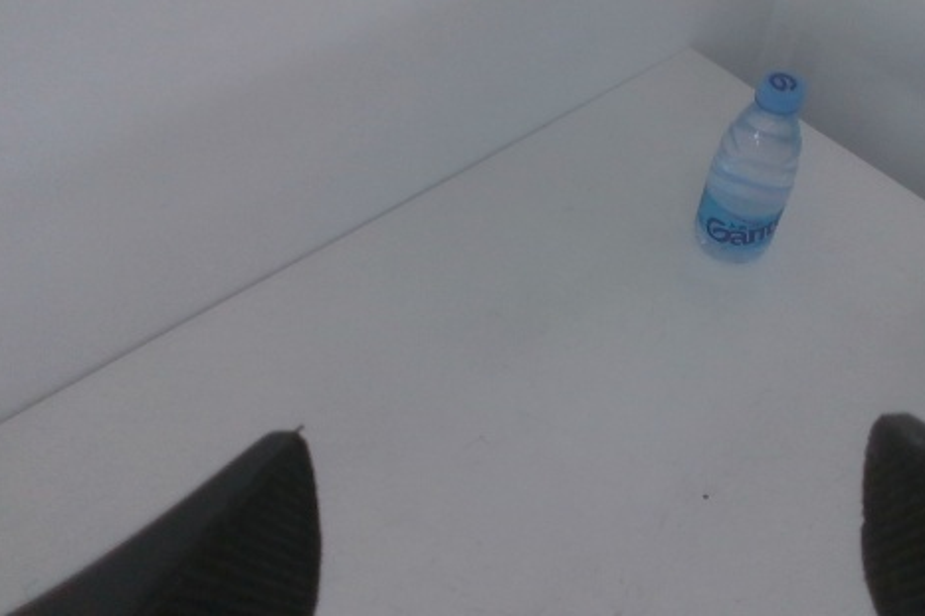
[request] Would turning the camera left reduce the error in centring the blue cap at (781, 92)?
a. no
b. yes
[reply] a. no
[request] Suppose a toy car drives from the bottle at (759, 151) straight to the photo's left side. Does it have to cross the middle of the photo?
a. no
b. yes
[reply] b. yes
